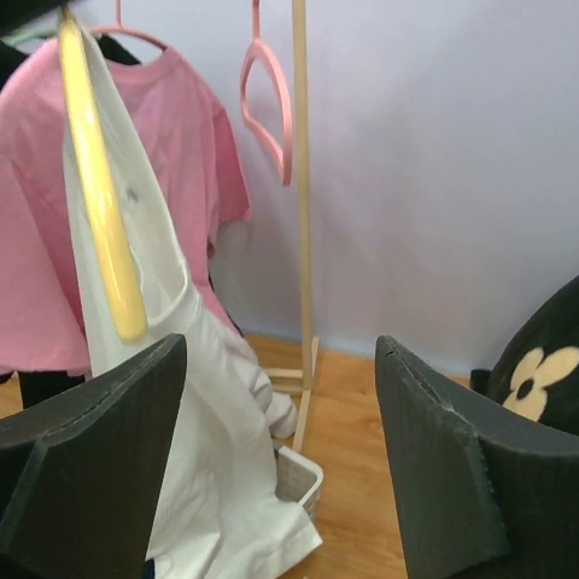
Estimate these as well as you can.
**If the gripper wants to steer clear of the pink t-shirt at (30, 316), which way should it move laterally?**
right

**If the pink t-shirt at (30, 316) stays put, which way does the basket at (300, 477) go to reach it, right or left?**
left

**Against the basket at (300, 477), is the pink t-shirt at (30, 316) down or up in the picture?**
up

